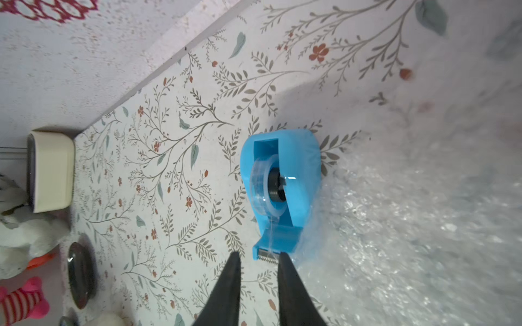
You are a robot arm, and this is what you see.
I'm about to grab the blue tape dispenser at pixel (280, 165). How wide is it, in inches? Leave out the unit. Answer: 2.0
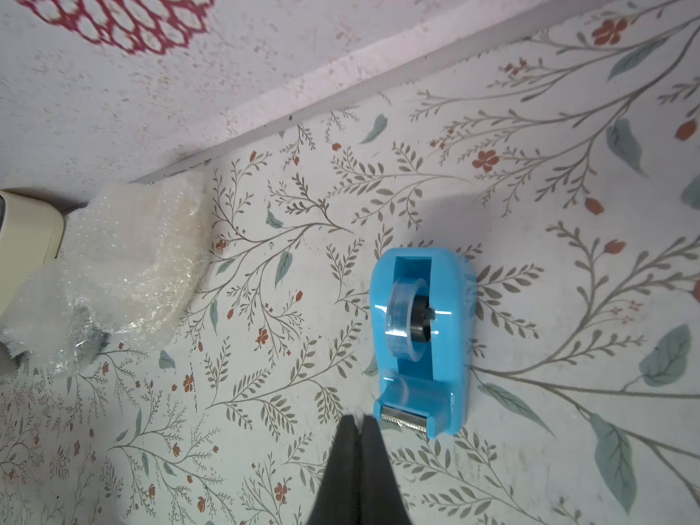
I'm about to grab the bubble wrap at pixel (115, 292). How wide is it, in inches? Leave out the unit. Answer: 5.4
